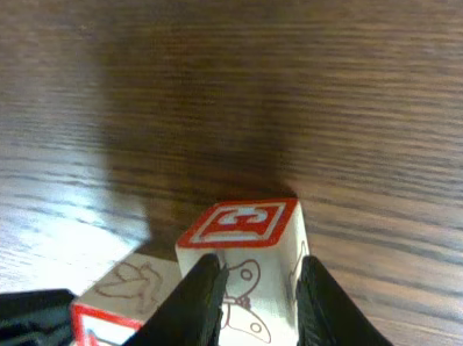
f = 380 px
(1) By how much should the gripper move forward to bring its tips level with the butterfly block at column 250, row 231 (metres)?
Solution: 0.011
